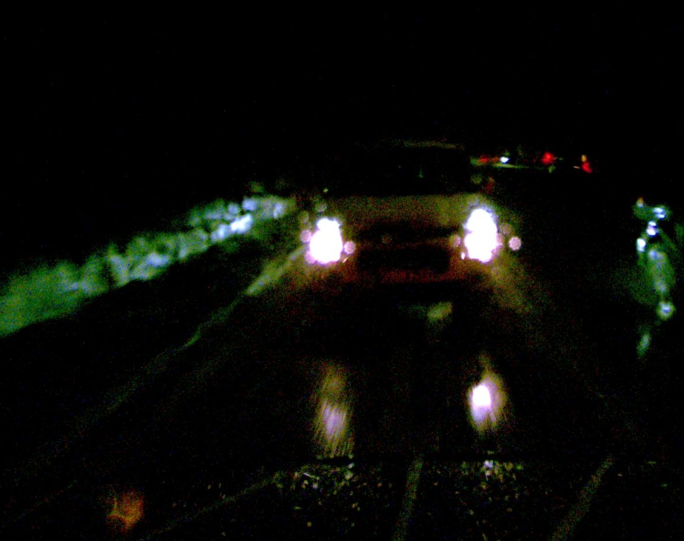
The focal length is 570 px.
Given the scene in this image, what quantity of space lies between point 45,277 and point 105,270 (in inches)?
26.9

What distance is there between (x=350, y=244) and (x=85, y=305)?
7.96 ft

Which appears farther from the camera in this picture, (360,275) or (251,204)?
(251,204)

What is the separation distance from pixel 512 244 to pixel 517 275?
2.80 m

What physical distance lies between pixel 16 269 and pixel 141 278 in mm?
1862

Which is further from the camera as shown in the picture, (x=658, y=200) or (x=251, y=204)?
(x=251, y=204)

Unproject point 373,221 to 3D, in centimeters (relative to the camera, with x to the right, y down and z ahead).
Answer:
(30, -46, 536)

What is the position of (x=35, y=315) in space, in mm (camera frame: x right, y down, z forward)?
(-2332, 311, 4856)

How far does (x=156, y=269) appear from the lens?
687cm

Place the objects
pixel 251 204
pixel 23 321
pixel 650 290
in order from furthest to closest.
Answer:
1. pixel 251 204
2. pixel 650 290
3. pixel 23 321

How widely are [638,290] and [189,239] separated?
564 cm

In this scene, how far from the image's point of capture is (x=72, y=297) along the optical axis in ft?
17.7

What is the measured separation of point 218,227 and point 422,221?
418 centimetres

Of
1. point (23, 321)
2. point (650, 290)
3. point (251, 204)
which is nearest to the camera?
point (23, 321)

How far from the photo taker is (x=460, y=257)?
5.57 m

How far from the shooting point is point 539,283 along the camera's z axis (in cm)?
712

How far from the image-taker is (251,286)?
7440 millimetres

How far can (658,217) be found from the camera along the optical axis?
4691 millimetres

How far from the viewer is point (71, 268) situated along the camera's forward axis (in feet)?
17.6

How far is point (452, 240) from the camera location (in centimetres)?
505

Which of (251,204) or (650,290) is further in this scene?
(251,204)

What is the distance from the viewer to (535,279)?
287 inches

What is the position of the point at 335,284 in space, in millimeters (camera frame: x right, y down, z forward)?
(-48, 116, 5163)
